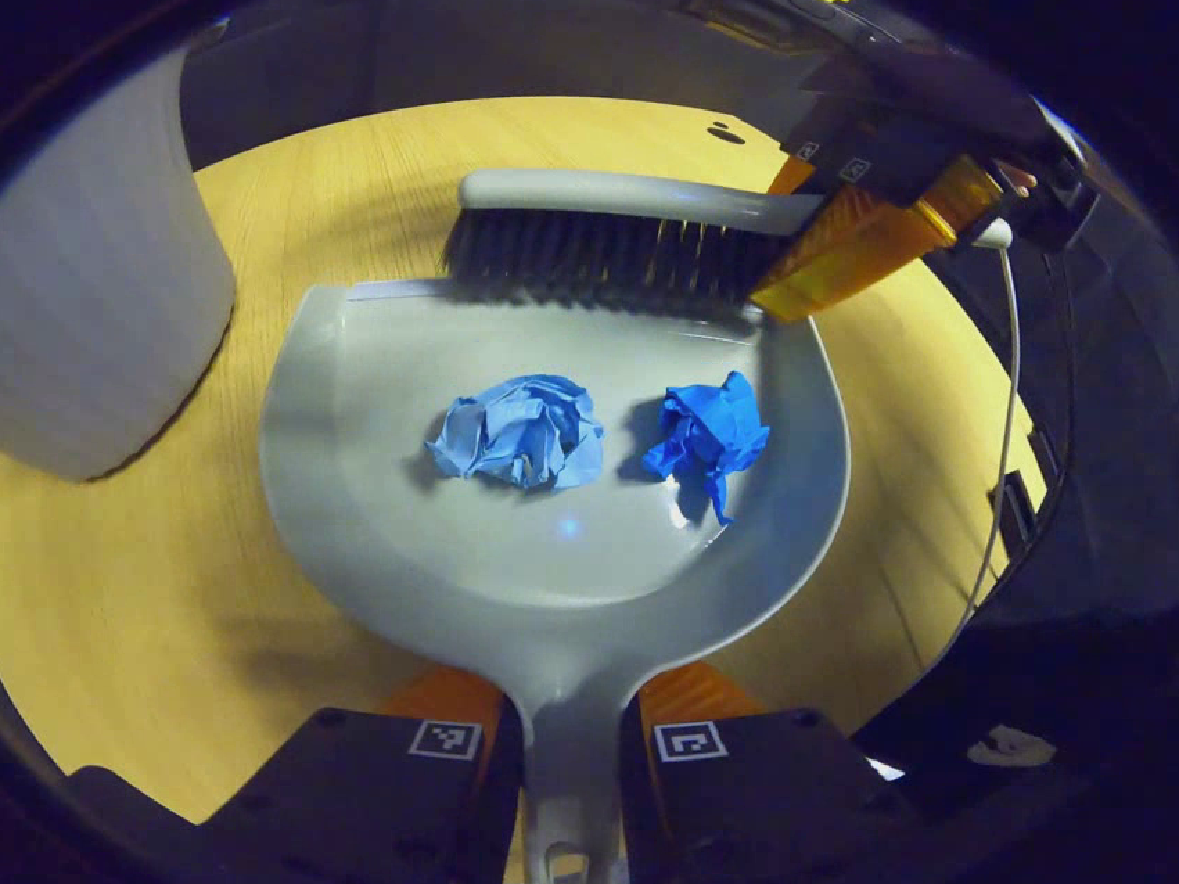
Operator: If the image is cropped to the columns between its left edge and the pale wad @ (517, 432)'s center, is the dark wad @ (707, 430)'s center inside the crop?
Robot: no
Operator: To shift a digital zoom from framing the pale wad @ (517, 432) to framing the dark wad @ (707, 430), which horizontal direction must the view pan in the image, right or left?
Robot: right
